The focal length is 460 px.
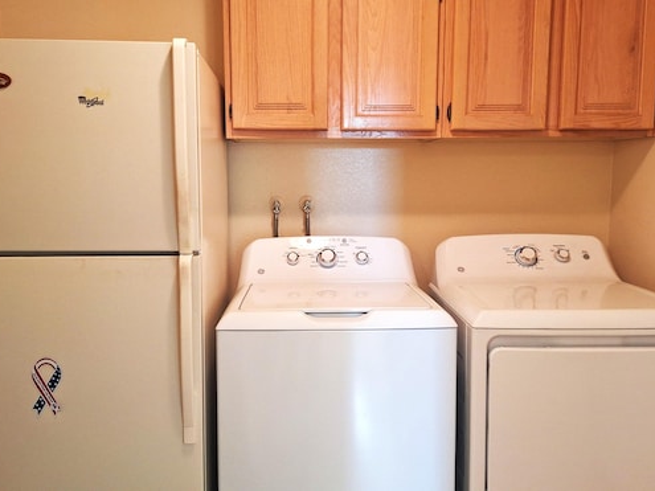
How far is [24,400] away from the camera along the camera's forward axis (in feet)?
4.01

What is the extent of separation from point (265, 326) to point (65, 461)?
2.18ft

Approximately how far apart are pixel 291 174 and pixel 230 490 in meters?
1.17

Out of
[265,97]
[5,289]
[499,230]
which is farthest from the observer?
[499,230]

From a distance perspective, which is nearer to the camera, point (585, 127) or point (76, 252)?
point (76, 252)

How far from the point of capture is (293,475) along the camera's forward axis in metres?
1.26

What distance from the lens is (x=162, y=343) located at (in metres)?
1.24

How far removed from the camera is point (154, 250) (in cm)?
123

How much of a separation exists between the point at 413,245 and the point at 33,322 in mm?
1391

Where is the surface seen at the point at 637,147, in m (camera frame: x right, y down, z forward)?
(1.19, -0.38, 1.79)

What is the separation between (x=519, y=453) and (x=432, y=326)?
44 cm

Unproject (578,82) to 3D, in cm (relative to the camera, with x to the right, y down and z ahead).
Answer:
(87, -56, 160)

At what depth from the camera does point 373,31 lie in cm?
155

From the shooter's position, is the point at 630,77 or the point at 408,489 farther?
the point at 630,77

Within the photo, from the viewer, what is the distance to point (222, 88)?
5.75 feet

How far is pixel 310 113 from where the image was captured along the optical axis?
5.15ft

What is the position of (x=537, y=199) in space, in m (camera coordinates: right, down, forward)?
(0.90, -0.20, 1.98)

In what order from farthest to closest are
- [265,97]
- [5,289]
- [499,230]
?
[499,230]
[265,97]
[5,289]

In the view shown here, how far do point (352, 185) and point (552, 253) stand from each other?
2.70 feet

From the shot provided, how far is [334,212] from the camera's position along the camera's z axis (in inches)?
75.9

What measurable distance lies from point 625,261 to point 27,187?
2.12 metres

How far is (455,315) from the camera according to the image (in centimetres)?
144

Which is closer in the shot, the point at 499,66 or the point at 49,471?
the point at 49,471
